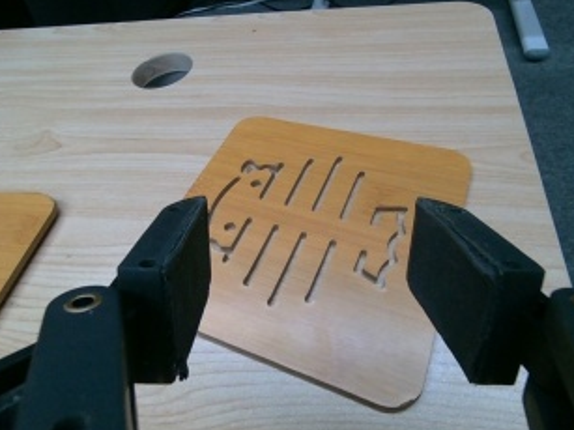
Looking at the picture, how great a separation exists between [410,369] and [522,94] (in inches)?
50.16

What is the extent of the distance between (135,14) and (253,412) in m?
1.620

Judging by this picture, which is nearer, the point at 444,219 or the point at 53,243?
the point at 444,219

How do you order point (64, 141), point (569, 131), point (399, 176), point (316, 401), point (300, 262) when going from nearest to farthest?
point (316, 401) → point (300, 262) → point (399, 176) → point (64, 141) → point (569, 131)

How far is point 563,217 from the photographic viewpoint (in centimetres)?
91.8

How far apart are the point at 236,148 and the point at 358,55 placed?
12.6 centimetres

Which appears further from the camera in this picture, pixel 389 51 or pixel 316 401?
pixel 389 51

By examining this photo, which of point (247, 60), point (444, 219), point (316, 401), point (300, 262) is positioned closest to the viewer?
point (444, 219)

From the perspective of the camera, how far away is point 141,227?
8.78 inches

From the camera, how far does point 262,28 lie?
34.2 centimetres

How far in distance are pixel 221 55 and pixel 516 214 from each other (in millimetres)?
244

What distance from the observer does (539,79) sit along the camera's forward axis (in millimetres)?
1216

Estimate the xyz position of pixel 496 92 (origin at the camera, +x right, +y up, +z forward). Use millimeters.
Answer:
(131, 77, 257)

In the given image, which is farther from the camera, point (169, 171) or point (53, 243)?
point (169, 171)

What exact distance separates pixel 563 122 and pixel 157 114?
1176 mm

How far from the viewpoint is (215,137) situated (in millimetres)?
263

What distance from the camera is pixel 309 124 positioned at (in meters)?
0.259

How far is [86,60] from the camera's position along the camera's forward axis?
1.141 ft

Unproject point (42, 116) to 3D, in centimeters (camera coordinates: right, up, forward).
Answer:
(-18.7, 7.5, 30.3)

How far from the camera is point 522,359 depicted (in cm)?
7.6

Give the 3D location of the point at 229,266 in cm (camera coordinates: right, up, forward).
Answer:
(-2.8, -2.5, 19.7)

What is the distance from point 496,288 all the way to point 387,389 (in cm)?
9.8

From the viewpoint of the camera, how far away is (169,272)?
0.073m
